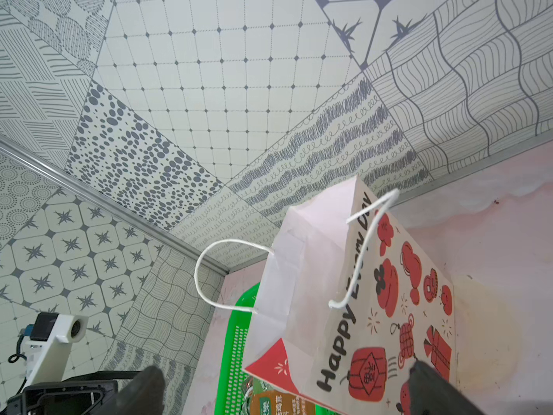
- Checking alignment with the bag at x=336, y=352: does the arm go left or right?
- Right.
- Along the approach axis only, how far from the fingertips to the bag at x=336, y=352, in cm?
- Roughly 9.0 centimetres.
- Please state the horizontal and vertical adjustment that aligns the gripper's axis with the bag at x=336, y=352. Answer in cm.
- Right by 4.4 centimetres, down by 9.6 centimetres.
